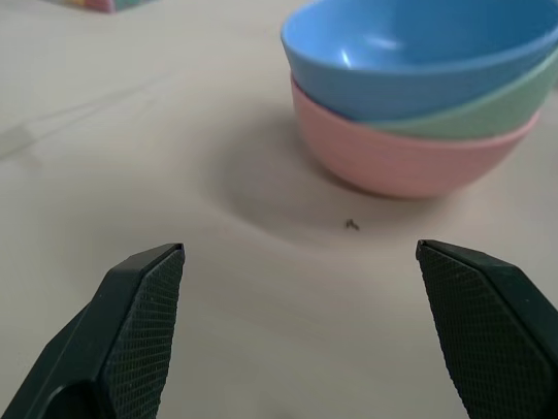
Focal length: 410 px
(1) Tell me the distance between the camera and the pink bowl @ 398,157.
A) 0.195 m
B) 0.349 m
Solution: A
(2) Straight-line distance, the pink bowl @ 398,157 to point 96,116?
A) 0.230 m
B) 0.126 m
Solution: A
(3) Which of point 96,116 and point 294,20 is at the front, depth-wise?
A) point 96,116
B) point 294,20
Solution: B
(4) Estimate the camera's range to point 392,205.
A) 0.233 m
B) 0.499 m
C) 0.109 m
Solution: A
